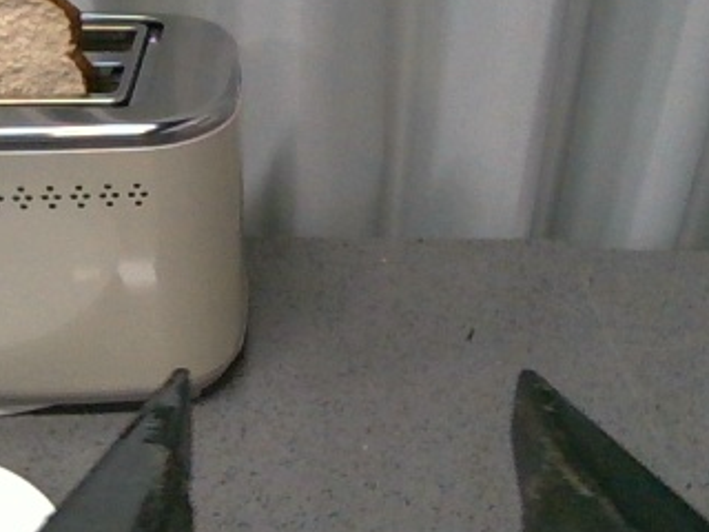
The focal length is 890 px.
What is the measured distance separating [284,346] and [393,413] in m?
0.082

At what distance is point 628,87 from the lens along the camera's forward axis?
0.625 m

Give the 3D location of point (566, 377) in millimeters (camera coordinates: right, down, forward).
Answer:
(121, 64, 535)

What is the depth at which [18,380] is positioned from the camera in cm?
45.6

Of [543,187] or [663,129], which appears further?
[543,187]

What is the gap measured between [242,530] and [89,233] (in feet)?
0.524

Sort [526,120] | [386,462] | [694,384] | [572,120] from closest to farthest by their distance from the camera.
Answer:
[386,462] → [694,384] → [526,120] → [572,120]

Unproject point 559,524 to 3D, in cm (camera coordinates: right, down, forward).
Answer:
(2.0, 2.5, 9.0)

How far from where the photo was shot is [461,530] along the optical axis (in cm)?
43.9

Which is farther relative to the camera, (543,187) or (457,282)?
(543,187)

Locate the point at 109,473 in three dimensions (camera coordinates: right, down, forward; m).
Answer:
(-0.022, 0.019, 0.079)

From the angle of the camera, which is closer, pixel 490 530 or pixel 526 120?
pixel 490 530

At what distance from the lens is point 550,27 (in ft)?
1.846

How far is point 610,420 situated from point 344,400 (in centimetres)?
14.6

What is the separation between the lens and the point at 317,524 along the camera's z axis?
43.5cm

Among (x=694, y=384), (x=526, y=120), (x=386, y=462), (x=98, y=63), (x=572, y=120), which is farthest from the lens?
(x=572, y=120)

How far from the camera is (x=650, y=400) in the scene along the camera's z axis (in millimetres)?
524

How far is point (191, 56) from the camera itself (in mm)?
453

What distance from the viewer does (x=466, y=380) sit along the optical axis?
0.527 metres

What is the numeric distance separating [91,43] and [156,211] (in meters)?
0.133

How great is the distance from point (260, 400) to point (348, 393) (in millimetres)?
51

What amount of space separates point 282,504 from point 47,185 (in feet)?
0.633

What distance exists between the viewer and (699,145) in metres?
0.624
